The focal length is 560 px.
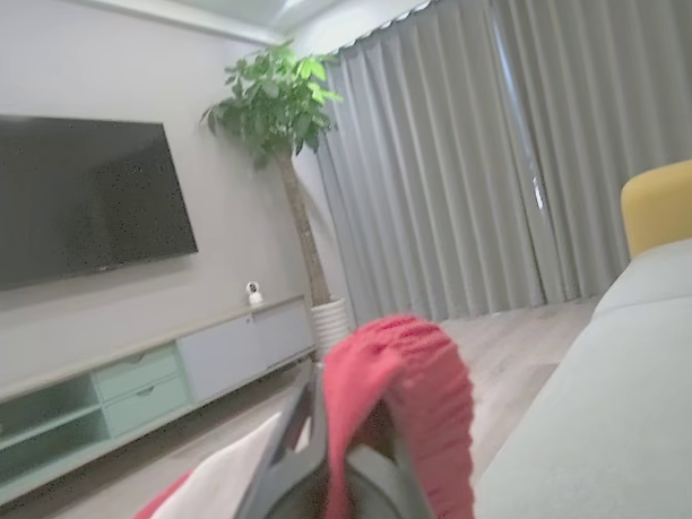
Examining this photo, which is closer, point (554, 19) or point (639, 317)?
point (639, 317)

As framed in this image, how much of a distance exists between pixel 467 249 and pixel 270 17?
6.740ft

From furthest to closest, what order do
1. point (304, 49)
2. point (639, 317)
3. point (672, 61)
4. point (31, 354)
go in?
1. point (304, 49)
2. point (672, 61)
3. point (31, 354)
4. point (639, 317)

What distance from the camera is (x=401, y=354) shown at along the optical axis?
97mm

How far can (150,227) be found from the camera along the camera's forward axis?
283.6 cm

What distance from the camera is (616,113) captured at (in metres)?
3.326

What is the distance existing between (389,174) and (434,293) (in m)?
0.903

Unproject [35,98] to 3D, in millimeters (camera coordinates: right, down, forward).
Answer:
(-1395, -718, 2558)

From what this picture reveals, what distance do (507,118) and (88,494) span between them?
3094 millimetres

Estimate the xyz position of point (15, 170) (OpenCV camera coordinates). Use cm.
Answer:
(-137.9, -37.1, 233.5)

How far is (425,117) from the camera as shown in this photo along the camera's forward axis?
3.881 m

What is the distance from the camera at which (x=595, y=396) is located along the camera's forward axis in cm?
82.9

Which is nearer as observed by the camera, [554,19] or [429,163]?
[554,19]

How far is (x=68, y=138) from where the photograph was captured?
8.420 feet

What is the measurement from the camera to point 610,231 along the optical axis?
3422 millimetres

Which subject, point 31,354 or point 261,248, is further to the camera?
point 261,248

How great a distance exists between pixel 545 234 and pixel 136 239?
244.8 centimetres

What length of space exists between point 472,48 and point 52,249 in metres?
2.718

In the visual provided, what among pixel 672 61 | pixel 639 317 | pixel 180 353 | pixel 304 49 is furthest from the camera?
pixel 304 49

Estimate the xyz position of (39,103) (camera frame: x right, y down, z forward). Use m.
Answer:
(-1.387, -0.701, 2.571)

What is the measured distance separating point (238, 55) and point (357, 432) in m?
3.995

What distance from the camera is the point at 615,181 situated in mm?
3372

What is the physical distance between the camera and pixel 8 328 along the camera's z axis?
87.72 inches
